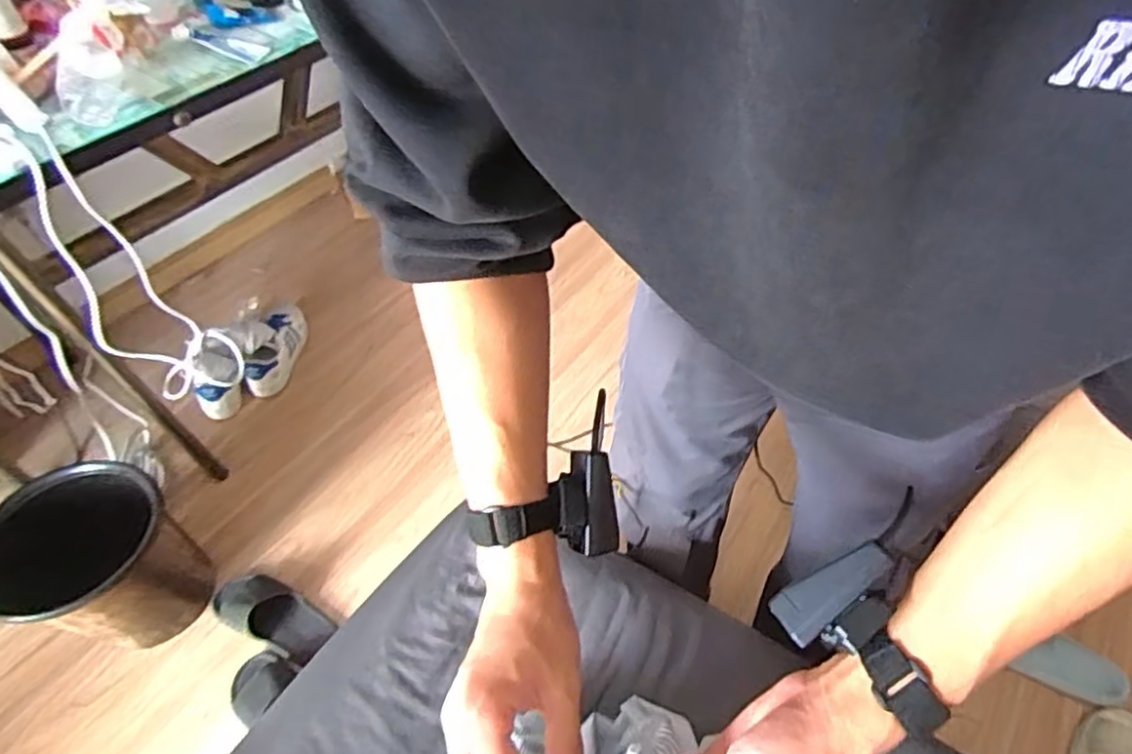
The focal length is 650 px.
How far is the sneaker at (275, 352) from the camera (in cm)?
159.5
